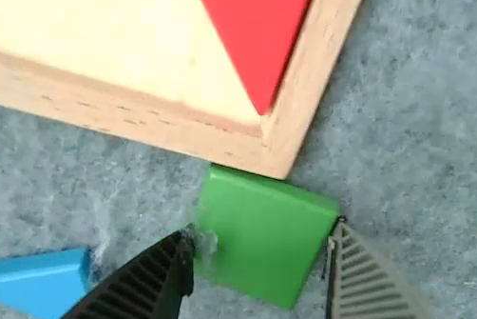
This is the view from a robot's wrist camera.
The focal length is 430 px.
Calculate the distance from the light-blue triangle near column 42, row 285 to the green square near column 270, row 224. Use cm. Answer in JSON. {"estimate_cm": 6.5}
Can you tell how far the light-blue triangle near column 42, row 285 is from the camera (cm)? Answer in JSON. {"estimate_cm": 11.9}
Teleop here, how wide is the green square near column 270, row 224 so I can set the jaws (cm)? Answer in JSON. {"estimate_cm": 3.6}
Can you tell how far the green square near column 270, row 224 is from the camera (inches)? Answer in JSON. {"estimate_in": 4.6}
